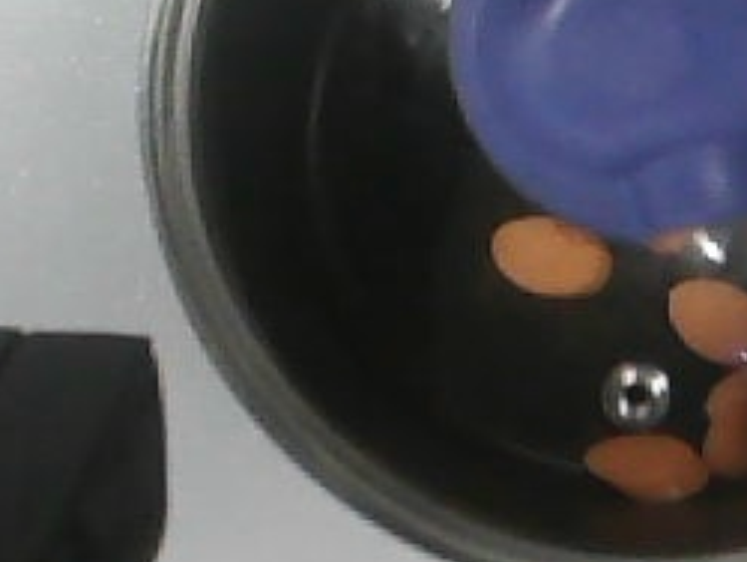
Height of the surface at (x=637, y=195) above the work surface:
13.5 cm
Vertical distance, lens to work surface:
33.5 cm
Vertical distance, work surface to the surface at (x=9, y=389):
23.6 cm
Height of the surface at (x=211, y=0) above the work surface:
8.8 cm
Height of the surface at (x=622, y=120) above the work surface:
13.5 cm
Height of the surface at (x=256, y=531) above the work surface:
0.0 cm
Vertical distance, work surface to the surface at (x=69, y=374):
23.5 cm
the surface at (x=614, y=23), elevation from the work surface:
13.4 cm
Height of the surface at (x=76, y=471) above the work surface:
24.4 cm
